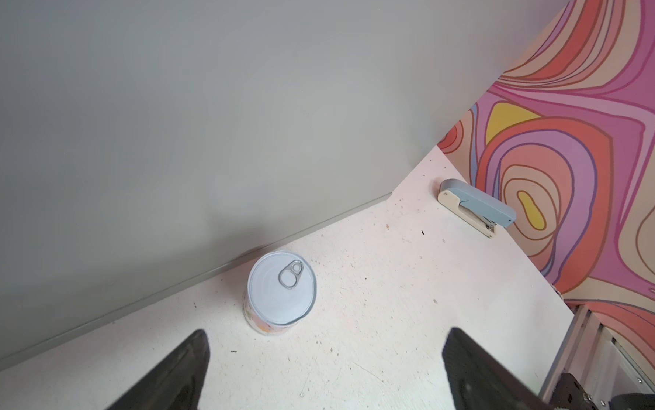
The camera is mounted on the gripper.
camera-nearest of the pink can near [281, 293] and the stapler near [475, 209]: The pink can
camera-nearest of pixel [279, 303] and pixel [587, 156]: Pixel [279, 303]
depth reading for pixel [475, 43]: 7.9 inches
